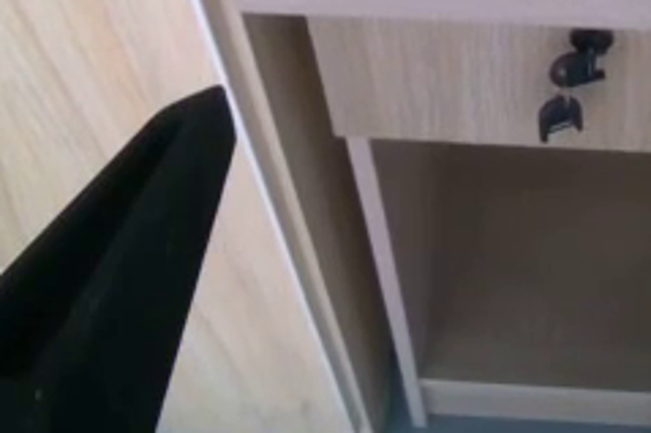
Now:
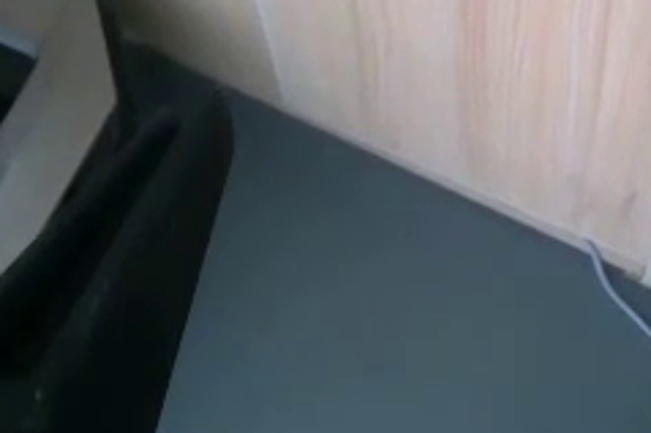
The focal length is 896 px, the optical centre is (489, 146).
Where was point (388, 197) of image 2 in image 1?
out of view
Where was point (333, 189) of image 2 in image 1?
out of view
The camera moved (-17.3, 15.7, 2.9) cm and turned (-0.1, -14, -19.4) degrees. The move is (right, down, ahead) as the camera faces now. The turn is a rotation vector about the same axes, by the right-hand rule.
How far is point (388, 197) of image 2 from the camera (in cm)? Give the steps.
Match in image 1: out of view, so can't triangulate
Depth ≈ 105.5 cm
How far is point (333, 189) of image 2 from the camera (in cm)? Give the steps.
Match in image 1: out of view, so can't triangulate
Depth ≈ 106.2 cm
